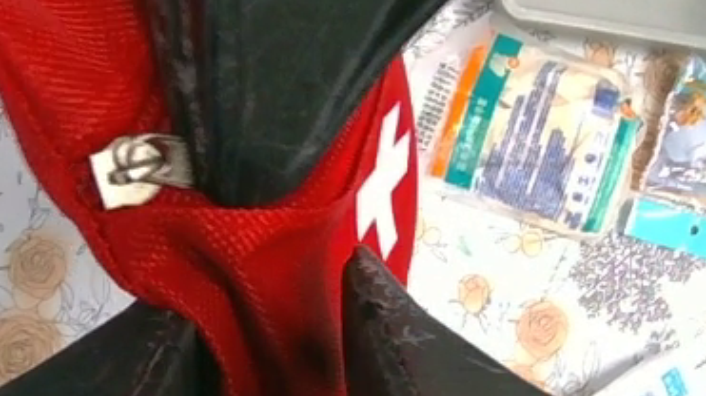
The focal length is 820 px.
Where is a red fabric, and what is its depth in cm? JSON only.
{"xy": [236, 267], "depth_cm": 10.8}
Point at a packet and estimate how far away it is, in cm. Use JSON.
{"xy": [529, 122], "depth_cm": 41.4}
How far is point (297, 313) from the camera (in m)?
0.121
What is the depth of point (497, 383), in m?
0.084
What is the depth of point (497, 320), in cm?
40.9
